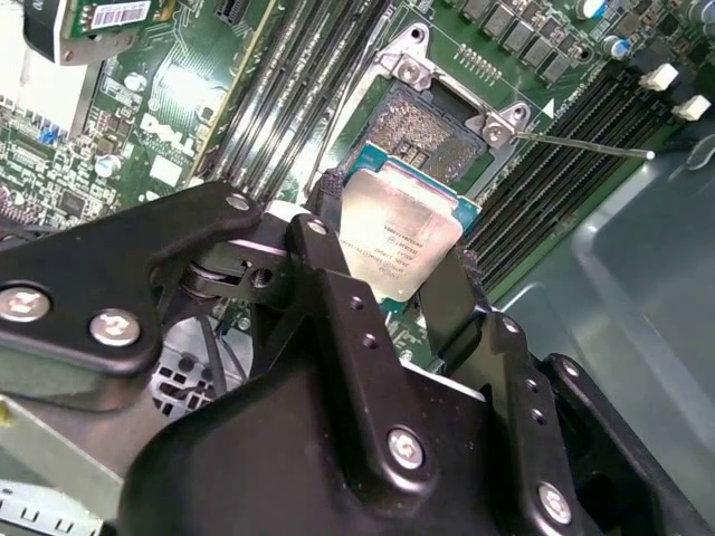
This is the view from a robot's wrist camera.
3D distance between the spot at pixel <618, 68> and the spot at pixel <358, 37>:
108 mm
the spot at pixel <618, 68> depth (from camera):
180 mm
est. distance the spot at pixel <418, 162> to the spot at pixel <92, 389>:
174 mm
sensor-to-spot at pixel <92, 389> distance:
58 mm
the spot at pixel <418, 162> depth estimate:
206 mm
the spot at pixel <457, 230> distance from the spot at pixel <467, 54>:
83 mm
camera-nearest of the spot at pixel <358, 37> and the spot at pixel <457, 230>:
the spot at pixel <457, 230>
